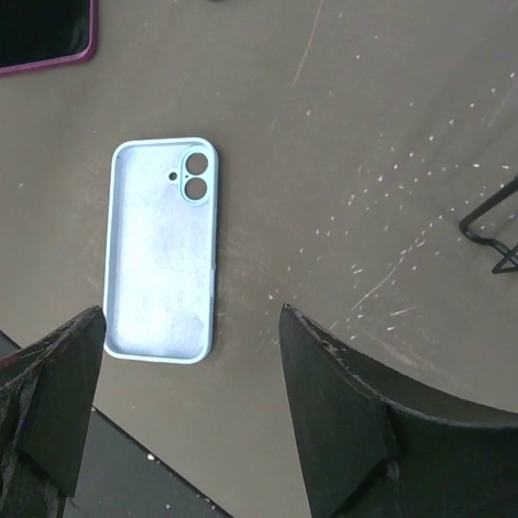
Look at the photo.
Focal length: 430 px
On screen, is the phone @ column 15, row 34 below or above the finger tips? above
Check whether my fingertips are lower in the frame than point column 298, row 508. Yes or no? no
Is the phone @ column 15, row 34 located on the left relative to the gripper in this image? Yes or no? yes
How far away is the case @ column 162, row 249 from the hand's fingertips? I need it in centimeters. 15.6 centimeters
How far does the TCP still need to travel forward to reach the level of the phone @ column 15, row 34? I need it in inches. 10.7 inches
